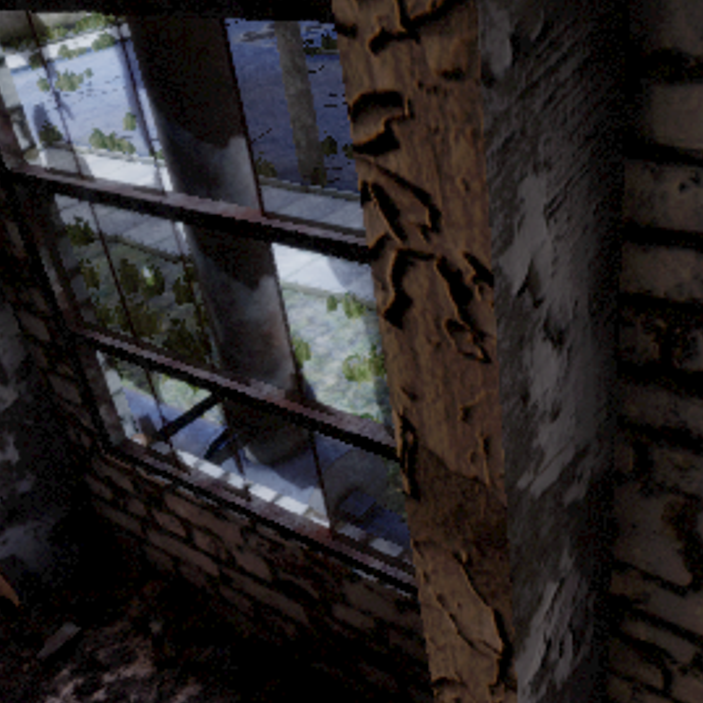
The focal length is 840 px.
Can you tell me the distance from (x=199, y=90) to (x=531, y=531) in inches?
150

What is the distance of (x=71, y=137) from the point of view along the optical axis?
2089cm

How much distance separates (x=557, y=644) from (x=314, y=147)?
45.0 feet

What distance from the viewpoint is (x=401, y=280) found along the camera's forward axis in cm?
229

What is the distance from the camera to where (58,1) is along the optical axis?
159 inches

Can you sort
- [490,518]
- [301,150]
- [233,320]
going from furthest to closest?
[301,150]
[233,320]
[490,518]

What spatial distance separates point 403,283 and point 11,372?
4557 millimetres

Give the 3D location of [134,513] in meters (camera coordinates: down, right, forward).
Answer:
(1.23, -1.60, 6.45)

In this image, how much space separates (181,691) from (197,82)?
13.3ft

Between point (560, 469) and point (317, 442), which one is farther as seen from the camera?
point (317, 442)

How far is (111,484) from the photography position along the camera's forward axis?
21.2 ft

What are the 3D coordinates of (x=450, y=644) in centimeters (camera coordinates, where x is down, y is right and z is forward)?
(109, 38, 304)

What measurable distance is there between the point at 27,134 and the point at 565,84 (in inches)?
158

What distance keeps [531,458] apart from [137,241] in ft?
41.1

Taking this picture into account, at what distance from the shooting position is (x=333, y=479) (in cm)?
674

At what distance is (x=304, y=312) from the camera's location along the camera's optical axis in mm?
11559

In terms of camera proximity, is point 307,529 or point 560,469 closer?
point 560,469

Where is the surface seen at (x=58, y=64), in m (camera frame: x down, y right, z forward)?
(-9.47, -9.50, 29.06)

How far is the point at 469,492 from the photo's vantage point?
8.36 feet

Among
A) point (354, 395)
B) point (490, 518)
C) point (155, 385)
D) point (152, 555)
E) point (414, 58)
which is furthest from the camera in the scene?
point (155, 385)

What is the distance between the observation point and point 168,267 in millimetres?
13474

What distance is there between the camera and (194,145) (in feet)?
18.2

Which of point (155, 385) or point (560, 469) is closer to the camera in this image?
point (560, 469)
